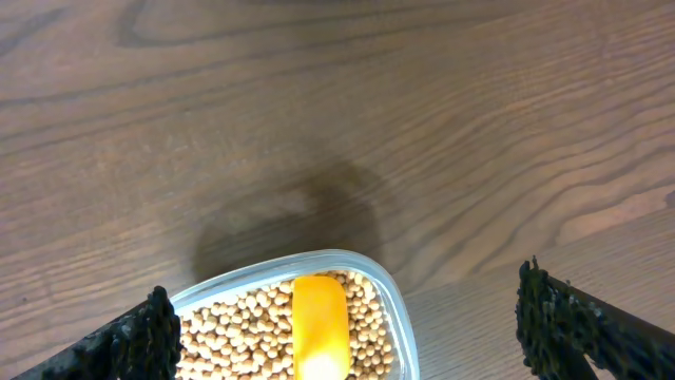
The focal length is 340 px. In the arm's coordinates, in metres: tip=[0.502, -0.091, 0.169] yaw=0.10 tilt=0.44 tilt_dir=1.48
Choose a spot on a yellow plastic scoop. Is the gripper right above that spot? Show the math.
Yellow plastic scoop: pixel (322, 353)
Going straight down, the gripper lands at: (315, 233)
Error right in the picture ≈ 0.001 m
Error up in the picture ≈ -0.052 m
Picture right, in the arm's axes = (cos(yaw), sin(yaw)) = (cos(0.10), sin(0.10)) = (0.995, 0.100)
Picture up, in the arm's axes = (-sin(yaw), cos(yaw)) = (-0.100, 0.995)
Move = error right × picture right + error up × picture up = 0.001 × (0.995, 0.100) + (-0.052) × (-0.100, 0.995) = (0.006, -0.052) m
Goal = tip + move = (0.502, -0.091) + (0.006, -0.052) = (0.508, -0.143) m
Length of the move = √(0.006² + (-0.052)²) = 0.052 m
Lined up (within 0.02 m)? 0.052 ≥ 0.02, so no
